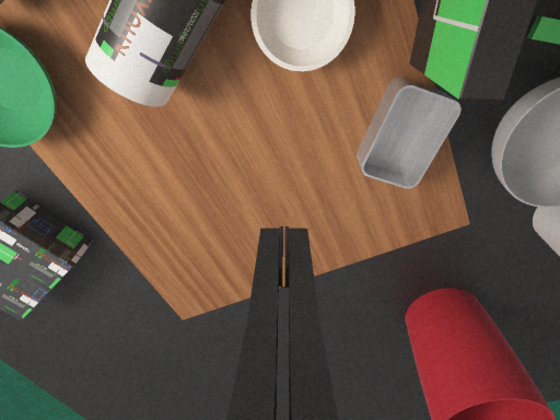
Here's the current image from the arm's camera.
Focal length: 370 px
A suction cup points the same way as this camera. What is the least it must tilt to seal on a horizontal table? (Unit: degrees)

32 deg

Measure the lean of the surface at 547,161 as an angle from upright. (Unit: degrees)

90 deg

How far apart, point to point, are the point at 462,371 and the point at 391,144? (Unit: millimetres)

179 millimetres

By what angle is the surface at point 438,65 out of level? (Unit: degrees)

90 deg

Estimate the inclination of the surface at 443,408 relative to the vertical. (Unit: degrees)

0 deg

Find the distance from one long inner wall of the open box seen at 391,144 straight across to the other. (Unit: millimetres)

42 millimetres

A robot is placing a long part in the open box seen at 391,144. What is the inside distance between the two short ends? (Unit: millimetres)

64 millimetres

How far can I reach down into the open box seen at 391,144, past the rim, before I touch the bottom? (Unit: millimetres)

22 millimetres

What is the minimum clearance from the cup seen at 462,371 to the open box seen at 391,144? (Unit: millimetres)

132 millimetres

